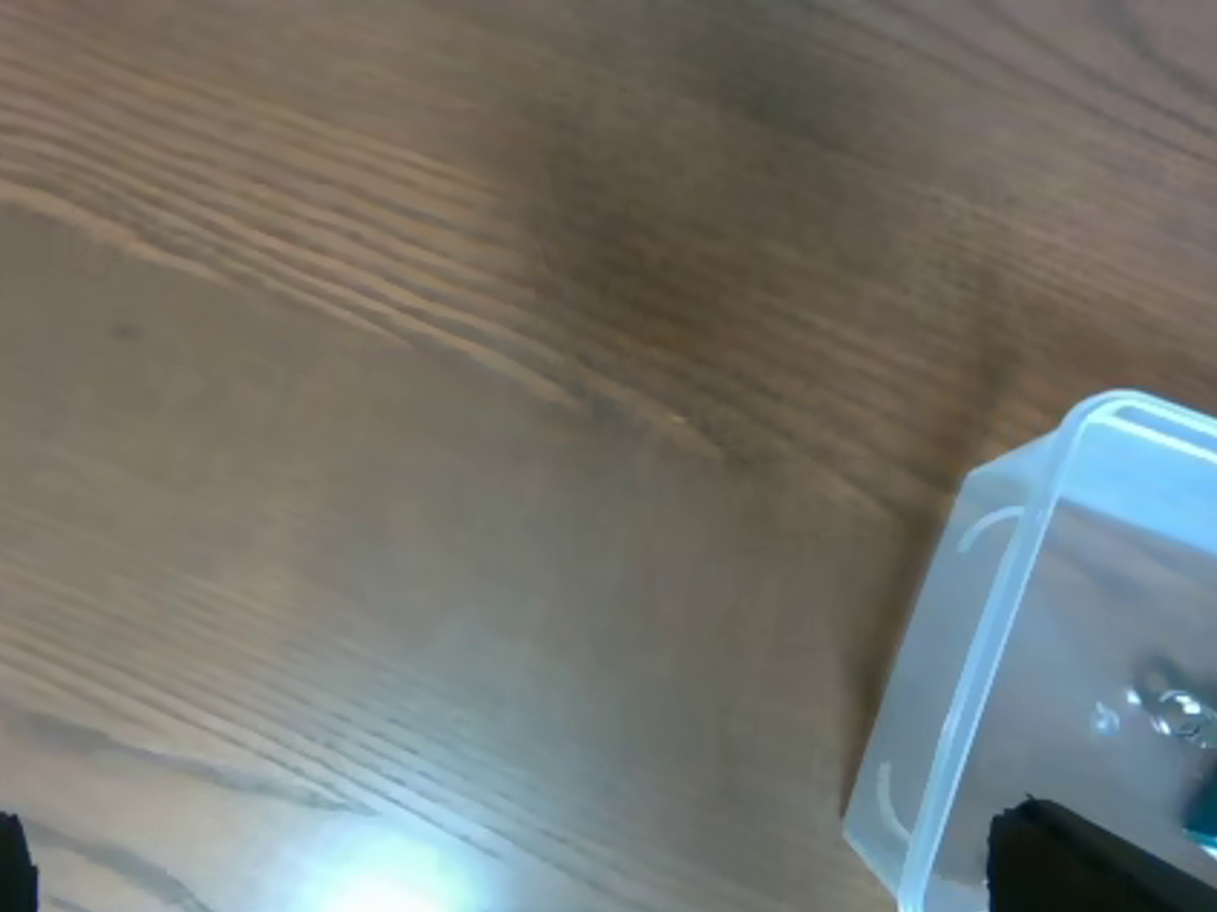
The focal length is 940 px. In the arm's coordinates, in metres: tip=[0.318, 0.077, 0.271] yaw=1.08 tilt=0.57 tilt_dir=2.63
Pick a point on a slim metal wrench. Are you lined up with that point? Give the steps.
Slim metal wrench: at (1183, 717)
Going straight down, the gripper lands at: (528, 680)
Gap right in the picture ≈ 0.264 m
Gap up in the picture ≈ -0.013 m
Picture right, in the arm's axes = (cos(yaw), sin(yaw)) = (cos(1.08), sin(1.08)) = (0.471, 0.882)
Picture up, in the arm's axes = (-sin(yaw), cos(yaw)) = (-0.882, 0.471)
Move = gap right × picture right + gap up × picture up = 0.264 × (0.471, 0.882) + (-0.013) × (-0.882, 0.471) = (0.136, 0.227) m
Target = tip + move = (0.318, 0.077) + (0.136, 0.227) = (0.454, 0.304) m
Length of the move = √(0.136² + 0.227²) = 0.265 m
Lined up (within 0.02 m)? 0.265 ≥ 0.02, so no
